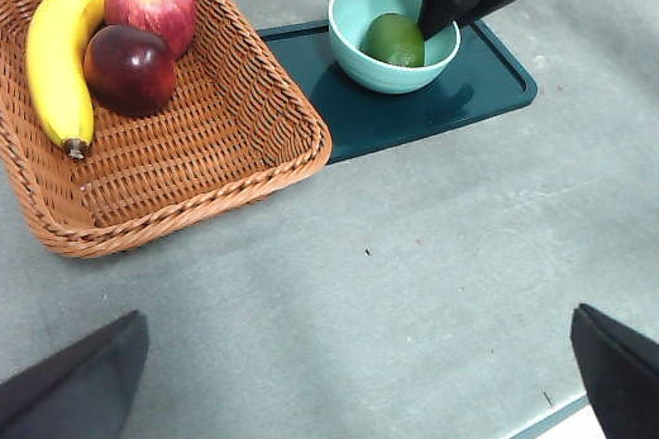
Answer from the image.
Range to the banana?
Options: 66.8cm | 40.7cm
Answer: 40.7cm
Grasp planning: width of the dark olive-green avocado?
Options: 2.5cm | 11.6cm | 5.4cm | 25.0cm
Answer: 5.4cm
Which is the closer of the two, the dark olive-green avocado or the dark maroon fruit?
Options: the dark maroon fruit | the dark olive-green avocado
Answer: the dark maroon fruit
